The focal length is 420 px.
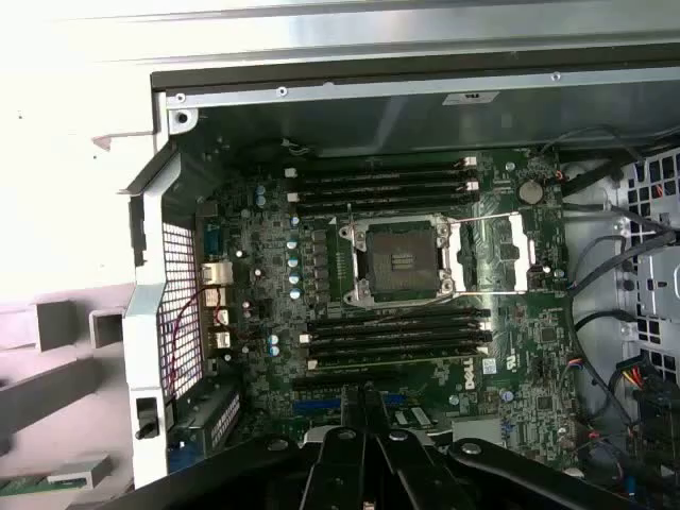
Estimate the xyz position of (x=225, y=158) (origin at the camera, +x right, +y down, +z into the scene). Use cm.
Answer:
(-8.3, -7.7, 31.0)

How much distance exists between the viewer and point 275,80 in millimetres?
206

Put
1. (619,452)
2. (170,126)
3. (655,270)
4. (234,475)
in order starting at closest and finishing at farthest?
(234,475)
(170,126)
(655,270)
(619,452)

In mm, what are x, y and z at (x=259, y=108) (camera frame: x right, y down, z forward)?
(-40, -79, 216)

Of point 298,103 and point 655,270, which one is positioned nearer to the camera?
point 298,103

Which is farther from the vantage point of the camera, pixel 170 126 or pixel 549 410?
pixel 549 410

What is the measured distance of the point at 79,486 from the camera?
336 mm

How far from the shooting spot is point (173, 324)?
0.789 feet

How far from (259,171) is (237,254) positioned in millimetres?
73

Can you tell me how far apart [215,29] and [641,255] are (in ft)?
1.00

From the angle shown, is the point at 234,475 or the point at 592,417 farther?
the point at 592,417

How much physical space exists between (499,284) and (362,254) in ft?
0.40

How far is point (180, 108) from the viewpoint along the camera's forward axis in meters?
0.21

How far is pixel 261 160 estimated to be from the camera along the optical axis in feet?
1.14

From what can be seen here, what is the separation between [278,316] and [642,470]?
0.31m

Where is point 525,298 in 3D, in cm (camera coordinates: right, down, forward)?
(16.1, 3.0, 36.0)

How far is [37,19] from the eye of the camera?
0.20 m

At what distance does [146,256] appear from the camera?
218 mm

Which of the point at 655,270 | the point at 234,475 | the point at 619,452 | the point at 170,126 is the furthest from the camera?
the point at 619,452

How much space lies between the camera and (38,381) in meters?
0.29

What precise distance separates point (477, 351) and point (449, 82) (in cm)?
21.8

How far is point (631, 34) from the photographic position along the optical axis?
211 millimetres

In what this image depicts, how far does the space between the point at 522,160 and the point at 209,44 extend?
0.896ft
